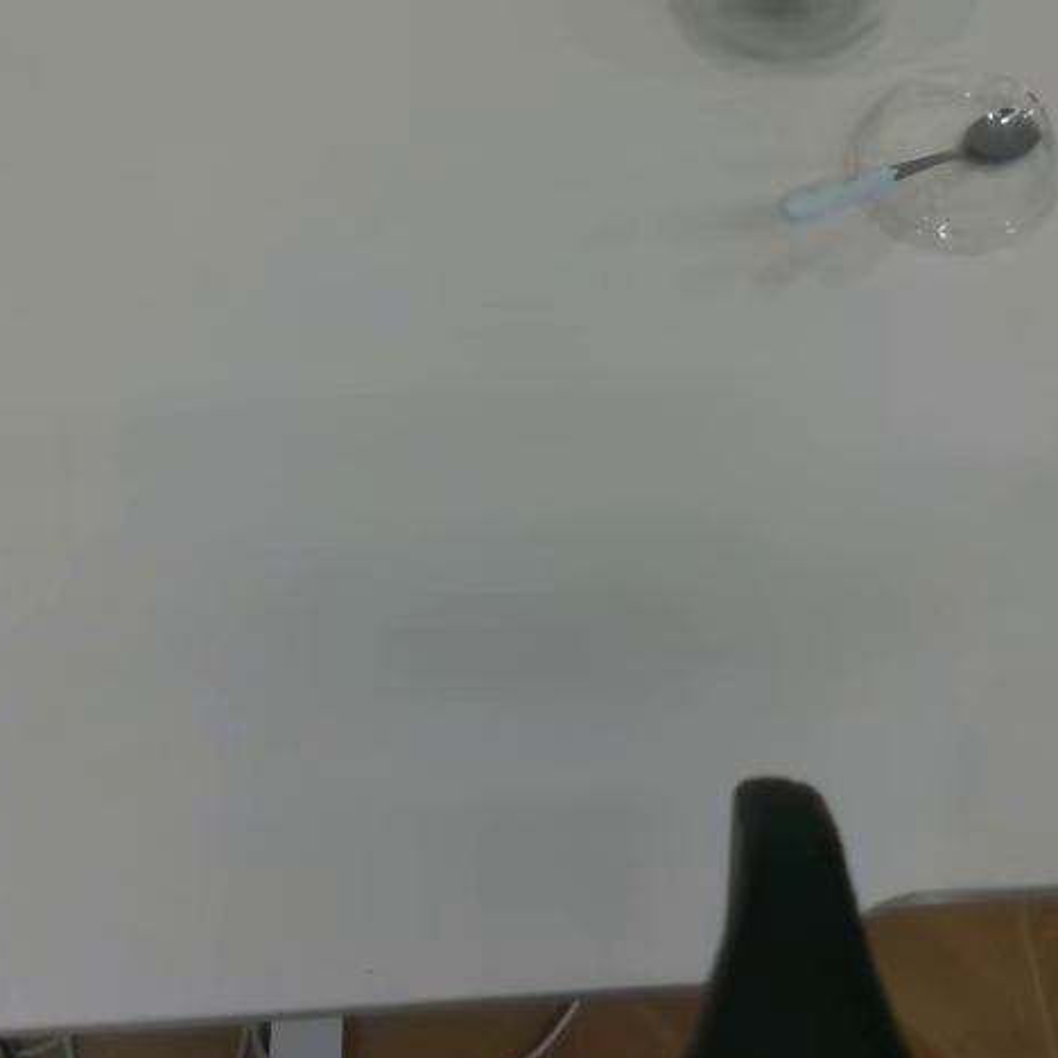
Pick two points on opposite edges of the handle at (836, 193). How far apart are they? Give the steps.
True size: about 4.8 cm
Endpoints: (785, 209), (896, 176)
Size in pixels = sqrt((896 - 785)^2 + (209 - 176)^2) = 116 px
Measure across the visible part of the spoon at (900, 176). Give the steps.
True size: about 11.6 cm
Endpoints: (792, 219), (1034, 124)
Size in pixels = sqrt((1034 - 792)^2 + (219 - 124)^2) = 260 px
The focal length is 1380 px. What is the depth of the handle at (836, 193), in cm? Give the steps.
Distance from the camera = focal length * true size / size in pixels = 1380 * 4.8 / 116 = 57.1 cm
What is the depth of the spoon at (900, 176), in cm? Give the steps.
Distance from the camera = focal length * true size / size in pixels = 1380 * 11.6 / 260 = 61.6 cm
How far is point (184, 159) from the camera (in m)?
0.59
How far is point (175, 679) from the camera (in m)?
0.49
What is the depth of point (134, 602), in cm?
50.3
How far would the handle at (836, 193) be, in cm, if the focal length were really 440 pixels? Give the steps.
Distance from the camera = focal length * true size / size in pixels = 440 * 4.8 / 116 = 18.2 cm
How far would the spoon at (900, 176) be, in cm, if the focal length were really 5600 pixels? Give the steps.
Distance from the camera = focal length * true size / size in pixels = 5600 * 11.6 / 260 = 249.8 cm
